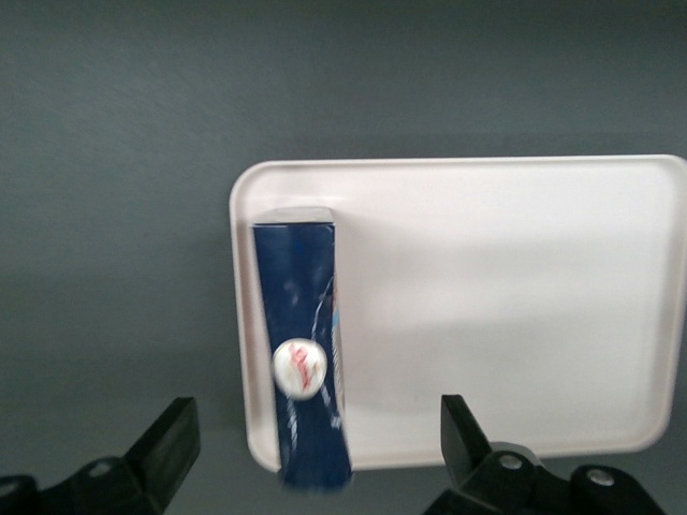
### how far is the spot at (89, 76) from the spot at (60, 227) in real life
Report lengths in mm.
106 mm

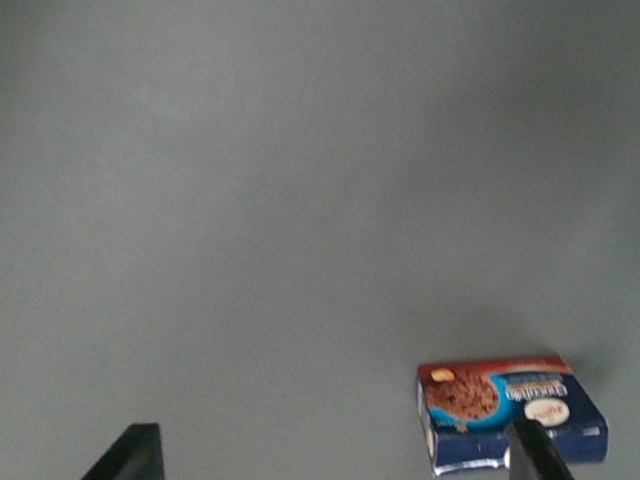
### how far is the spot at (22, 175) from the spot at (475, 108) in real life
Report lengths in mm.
369 mm

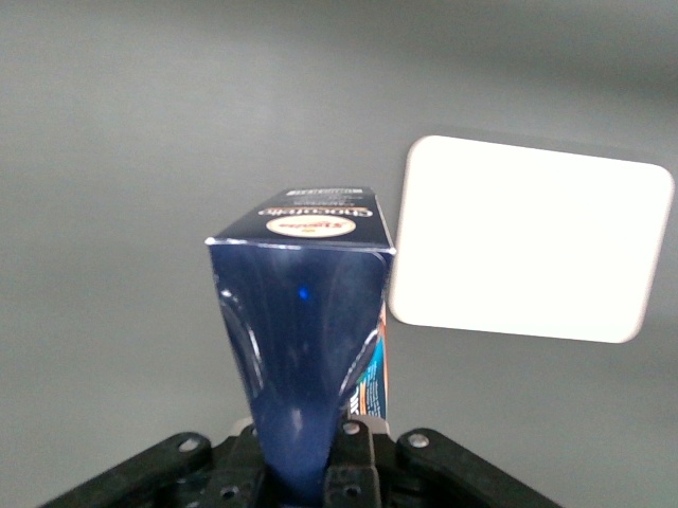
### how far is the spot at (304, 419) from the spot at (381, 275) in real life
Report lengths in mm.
40 mm

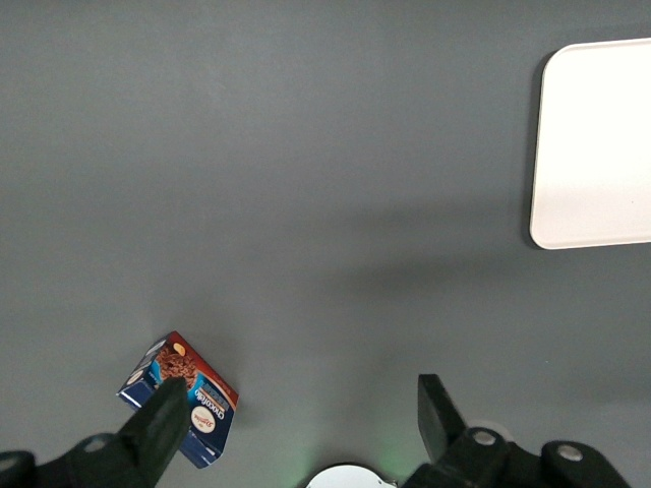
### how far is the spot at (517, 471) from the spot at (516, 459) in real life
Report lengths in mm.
4 mm

